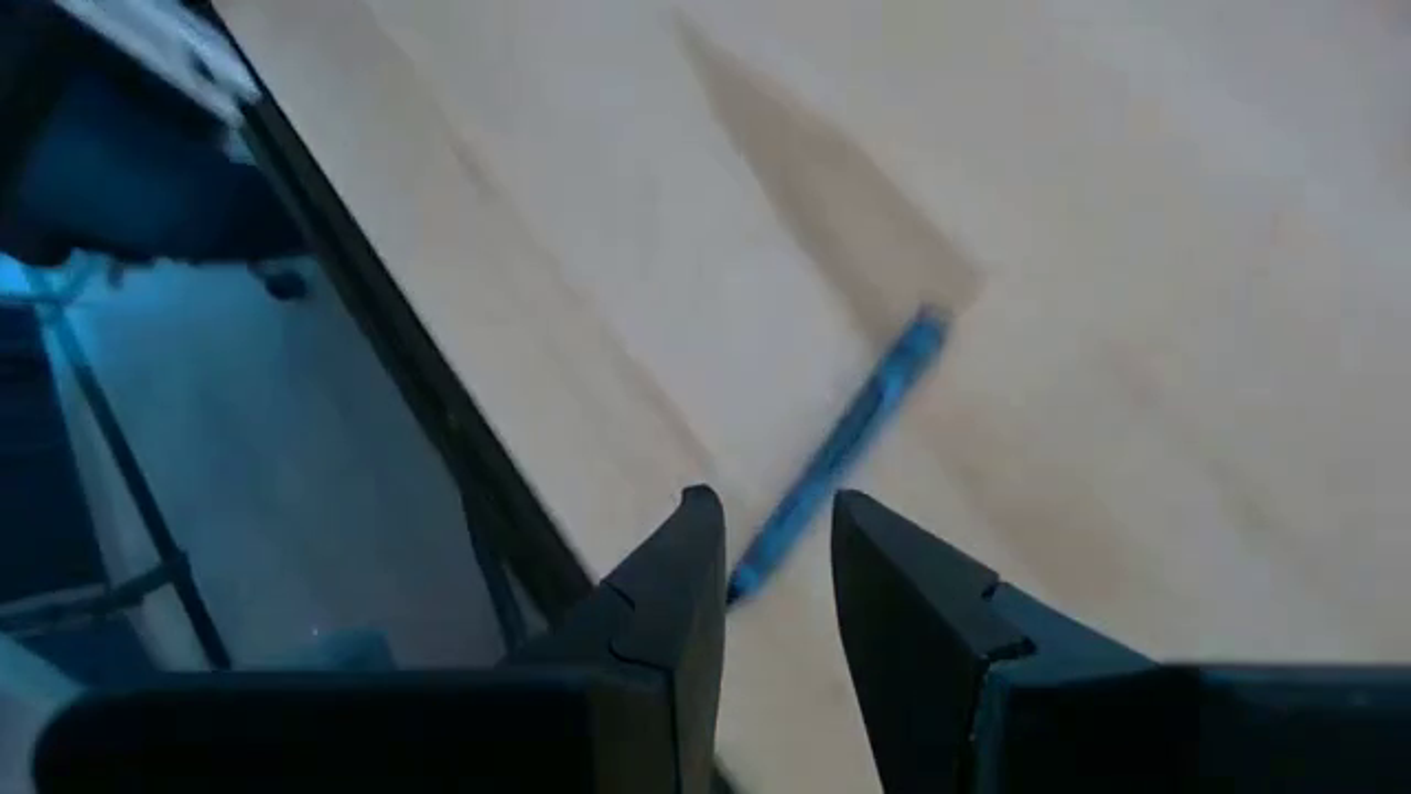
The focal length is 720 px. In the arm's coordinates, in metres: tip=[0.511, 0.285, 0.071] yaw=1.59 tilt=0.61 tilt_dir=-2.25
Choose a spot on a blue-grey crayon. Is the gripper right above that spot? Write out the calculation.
Blue-grey crayon: pixel (849, 448)
Going straight down, the gripper lands at: (899, 480)
Error right in the picture ≈ -0.010 m
Error up in the picture ≈ 0.008 m
Picture right, in the arm's axes = (cos(yaw), sin(yaw)) = (cos(1.59), sin(1.59)) = (-0.019, 1.000)
Picture up, in the arm's axes = (-sin(yaw), cos(yaw)) = (-1.000, -0.019)
Move = error right * picture right + error up * picture up = -0.010 * (-0.019, 1.000) + 0.008 * (-1.000, -0.019) = (-0.008, -0.010) m
New position = tip + move = (0.511, 0.285) + (-0.008, -0.010) = (0.503, 0.275) m
Distance to move = sqrt((-0.008)^2 + (-0.010)^2) = 0.013 m
Lined up (within 0.02 m)? 0.013 < 0.02, so yes
